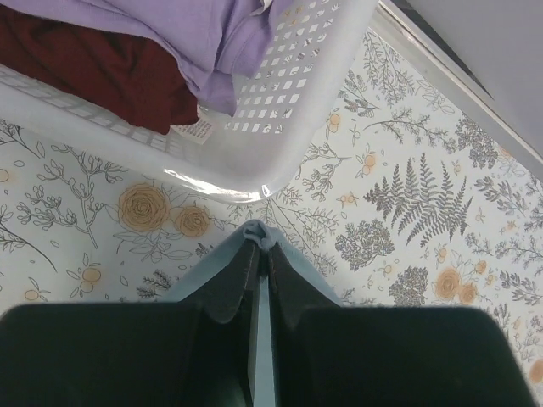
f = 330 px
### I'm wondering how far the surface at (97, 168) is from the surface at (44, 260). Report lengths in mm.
79 millimeters.

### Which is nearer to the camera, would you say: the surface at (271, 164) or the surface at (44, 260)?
The surface at (271, 164).

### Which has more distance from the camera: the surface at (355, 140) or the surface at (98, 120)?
The surface at (355, 140).

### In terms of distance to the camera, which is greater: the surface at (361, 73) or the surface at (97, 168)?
The surface at (361, 73).

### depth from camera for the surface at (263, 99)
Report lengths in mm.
223 millimeters.

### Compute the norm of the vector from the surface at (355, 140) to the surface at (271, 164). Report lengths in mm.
166 millimeters.

